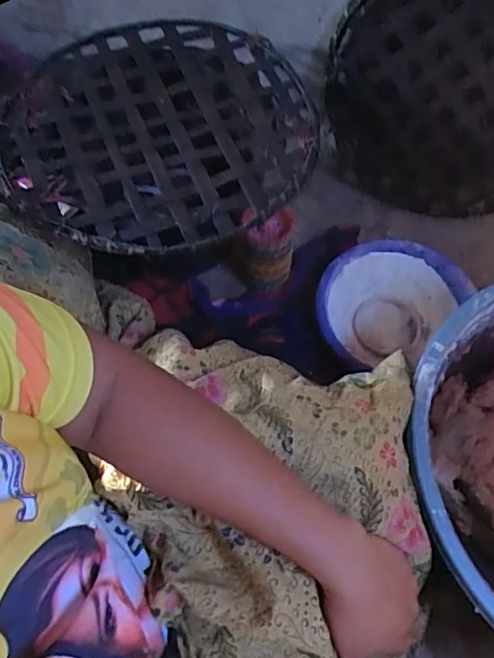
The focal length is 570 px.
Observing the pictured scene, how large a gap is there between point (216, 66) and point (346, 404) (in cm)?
46.9

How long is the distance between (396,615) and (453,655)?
0.251m

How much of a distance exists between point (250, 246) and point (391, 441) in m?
0.322

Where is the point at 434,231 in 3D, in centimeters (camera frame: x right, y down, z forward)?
(29.2, -15.2, 88.5)

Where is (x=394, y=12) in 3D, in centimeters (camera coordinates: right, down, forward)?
(17.7, -38.2, 68.2)

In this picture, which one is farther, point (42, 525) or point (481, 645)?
point (481, 645)

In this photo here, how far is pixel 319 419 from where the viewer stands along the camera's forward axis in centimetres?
46.7

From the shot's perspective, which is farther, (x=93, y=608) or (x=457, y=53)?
(x=457, y=53)

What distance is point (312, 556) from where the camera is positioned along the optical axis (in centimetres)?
38.7

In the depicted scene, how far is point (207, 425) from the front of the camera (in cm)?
40.0

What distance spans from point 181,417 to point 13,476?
13.7 centimetres

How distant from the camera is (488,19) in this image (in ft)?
2.321

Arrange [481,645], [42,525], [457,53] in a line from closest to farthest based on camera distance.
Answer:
[42,525] → [481,645] → [457,53]

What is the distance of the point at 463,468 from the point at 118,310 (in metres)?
0.421

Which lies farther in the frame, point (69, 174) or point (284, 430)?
point (69, 174)

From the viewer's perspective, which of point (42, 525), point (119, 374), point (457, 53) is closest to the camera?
point (42, 525)

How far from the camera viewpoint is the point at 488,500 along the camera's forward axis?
1.937ft

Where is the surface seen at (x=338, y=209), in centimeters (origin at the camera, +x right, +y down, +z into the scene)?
(14.3, -18.7, 89.0)

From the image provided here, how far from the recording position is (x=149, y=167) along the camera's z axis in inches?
24.63

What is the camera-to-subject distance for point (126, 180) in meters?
0.613

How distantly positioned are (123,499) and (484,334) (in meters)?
0.462

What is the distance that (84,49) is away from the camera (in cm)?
69.5

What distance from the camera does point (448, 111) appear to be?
80.2 centimetres
